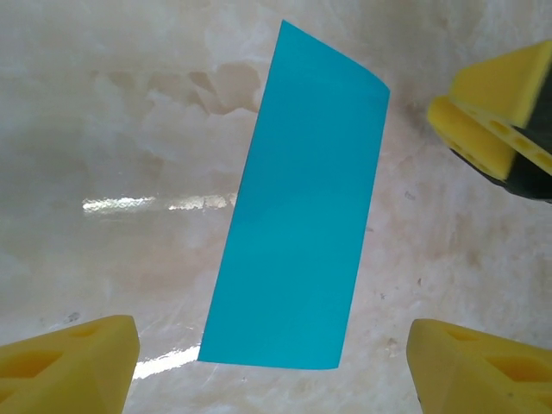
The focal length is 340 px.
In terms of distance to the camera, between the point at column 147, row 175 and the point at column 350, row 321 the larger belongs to the point at column 350, row 321.
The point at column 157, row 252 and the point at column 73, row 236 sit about 0.035 m from each other.
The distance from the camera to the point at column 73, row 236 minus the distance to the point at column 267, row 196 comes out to -0.052 m.
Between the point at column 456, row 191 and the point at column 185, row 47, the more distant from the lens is the point at column 456, row 191.
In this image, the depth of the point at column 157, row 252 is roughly 0.156 m.
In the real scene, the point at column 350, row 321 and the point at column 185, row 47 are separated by 0.192 m, point to point.
